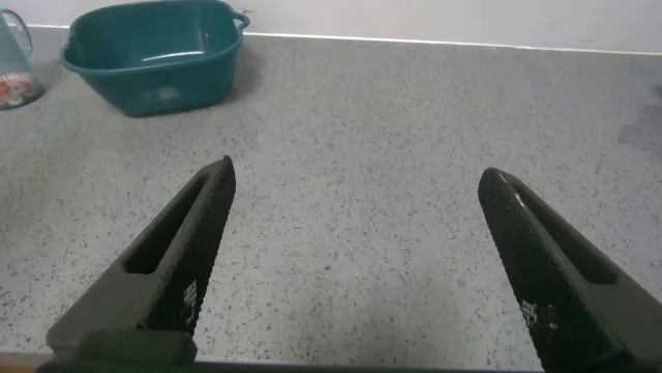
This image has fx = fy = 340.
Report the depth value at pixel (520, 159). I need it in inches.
Roughly 16 inches from the viewpoint.
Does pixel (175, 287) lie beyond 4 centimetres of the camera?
yes
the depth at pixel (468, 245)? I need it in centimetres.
About 32 centimetres.
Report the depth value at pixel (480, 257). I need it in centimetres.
Roughly 31 centimetres from the viewpoint.
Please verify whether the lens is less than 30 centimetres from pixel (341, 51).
no
